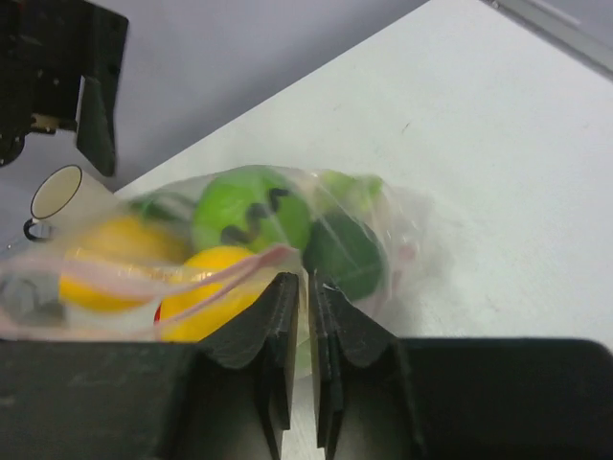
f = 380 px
the white cup at pixel x=57, y=197 range from camera: 53.8cm
the point at x=178, y=110 observed depth: 59.1cm
est. distance the point at x=524, y=209 to the white cup at pixel x=57, y=197: 59.3cm
